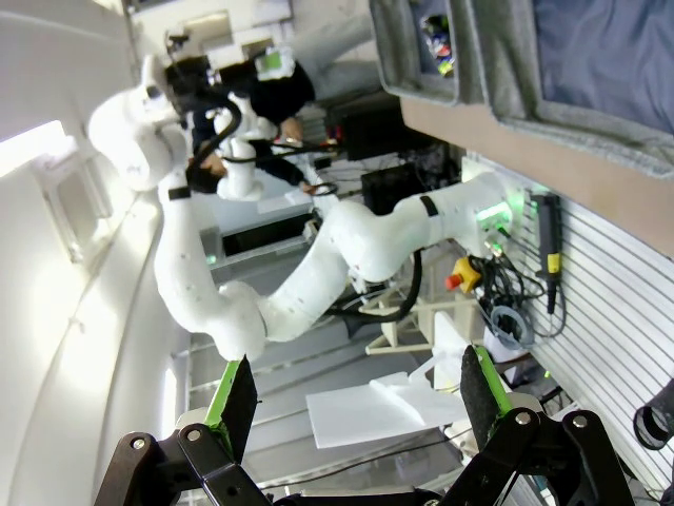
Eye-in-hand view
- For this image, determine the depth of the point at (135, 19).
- 404.6 centimeters
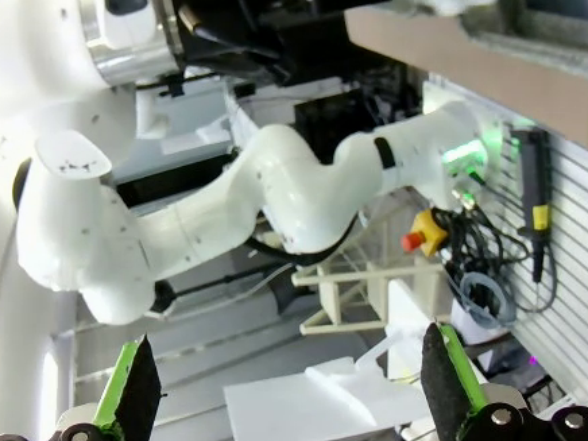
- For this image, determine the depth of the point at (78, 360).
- 354.6 centimeters
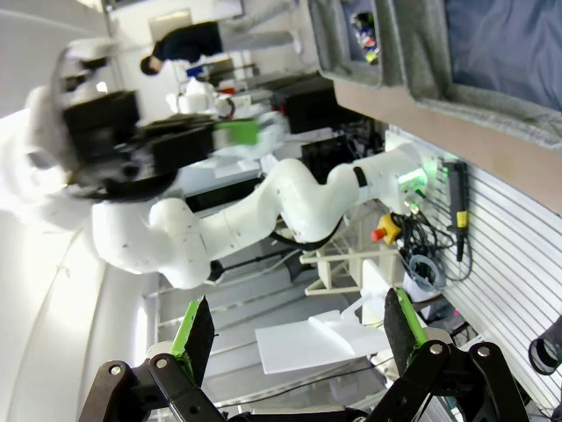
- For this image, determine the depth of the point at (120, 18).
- 409.0 centimeters
